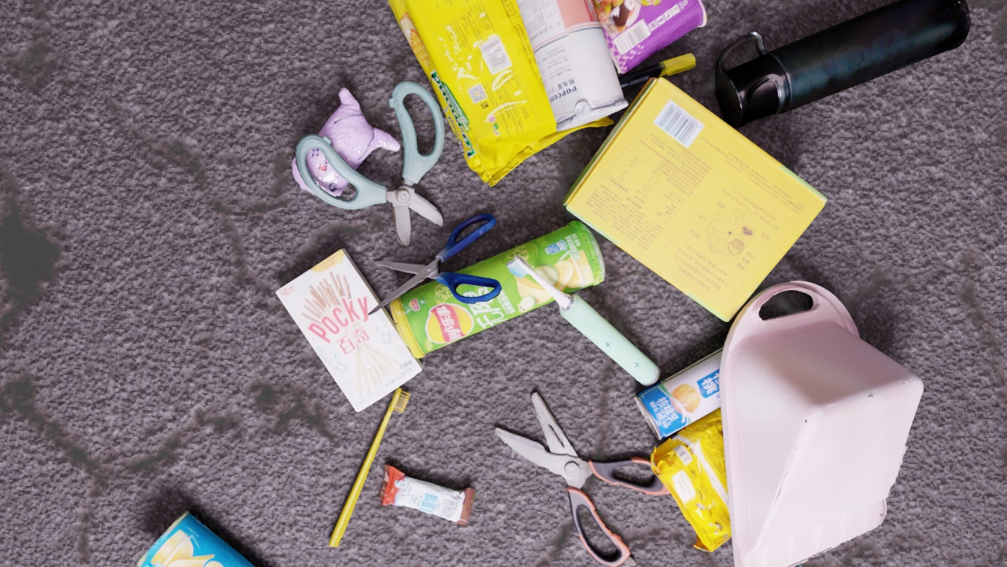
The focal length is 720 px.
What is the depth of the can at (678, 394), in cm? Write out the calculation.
Opposite edges: (636, 403), (721, 356)
Real size across the line of sight ≈ 10.4 cm
Size in pixels = √((721 - 636)² + (403 - 356)²) = 97 px
Depth = focal length × real size / size in pixels = 720 × 10.4 / 97 = 77.2 cm
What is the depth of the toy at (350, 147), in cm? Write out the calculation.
Opposite edges: (299, 187), (368, 121)
Real size across the line of sight ≈ 9.9 cm
Size in pixels = √((368 - 299)² + (187 - 121)²) = 95 px
Depth = focal length × real size / size in pixels = 720 × 9.9 / 95 = 75.0 cm
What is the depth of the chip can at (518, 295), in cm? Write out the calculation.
Opposite edges: (397, 332), (599, 247)
Real size across the line of sight ≈ 22.7 cm
Size in pixels = √((599 - 397)² + (332 - 247)²) = 219 px
Depth = focal length × real size / size in pixels = 720 × 22.7 / 219 = 74.6 cm
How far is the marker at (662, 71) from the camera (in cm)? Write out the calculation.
Opposite edges: (619, 82), (695, 59)
Real size across the line of sight ≈ 8.2 cm
Size in pixels = √((695 - 619)² + (82 - 59)²) = 79 px
Depth = focal length × real size / size in pixels = 720 × 8.2 / 79 = 74.7 cm
